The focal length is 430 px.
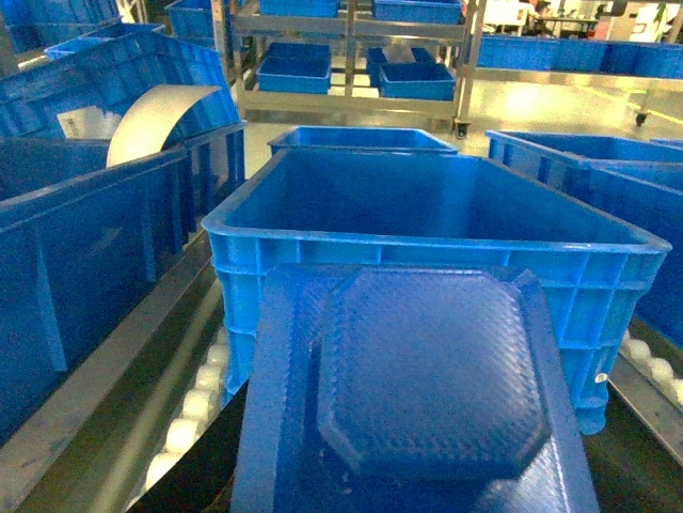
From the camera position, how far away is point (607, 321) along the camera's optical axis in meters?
0.307

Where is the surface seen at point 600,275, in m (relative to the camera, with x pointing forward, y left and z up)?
(0.286, -0.167, -0.005)

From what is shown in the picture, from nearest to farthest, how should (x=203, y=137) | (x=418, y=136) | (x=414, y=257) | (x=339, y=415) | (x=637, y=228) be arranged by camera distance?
(x=339, y=415) < (x=414, y=257) < (x=637, y=228) < (x=203, y=137) < (x=418, y=136)

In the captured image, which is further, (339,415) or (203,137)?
(203,137)

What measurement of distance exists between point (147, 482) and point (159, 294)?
24.3cm

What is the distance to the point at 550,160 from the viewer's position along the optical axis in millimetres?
743

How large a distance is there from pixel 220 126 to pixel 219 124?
11 mm

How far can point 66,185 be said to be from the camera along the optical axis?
358 millimetres

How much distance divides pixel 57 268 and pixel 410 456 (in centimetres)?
38.5

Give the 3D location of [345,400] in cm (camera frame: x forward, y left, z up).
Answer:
(6.7, 0.1, -2.1)

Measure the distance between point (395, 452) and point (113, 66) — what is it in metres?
0.734

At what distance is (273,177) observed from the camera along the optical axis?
50.5cm

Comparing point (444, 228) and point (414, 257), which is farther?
point (444, 228)

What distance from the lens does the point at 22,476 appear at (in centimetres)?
26.6

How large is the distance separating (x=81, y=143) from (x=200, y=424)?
0.481 metres

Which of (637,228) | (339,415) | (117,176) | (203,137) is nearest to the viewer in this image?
(339,415)

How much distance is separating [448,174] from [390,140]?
433 mm

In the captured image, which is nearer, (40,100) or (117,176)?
(117,176)

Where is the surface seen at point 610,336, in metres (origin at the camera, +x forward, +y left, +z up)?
(0.314, -0.191, -0.050)

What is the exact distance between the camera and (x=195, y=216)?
2.302ft

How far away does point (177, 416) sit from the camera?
14.68 inches

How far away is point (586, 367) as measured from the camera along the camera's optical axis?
315mm

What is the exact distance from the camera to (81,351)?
402mm
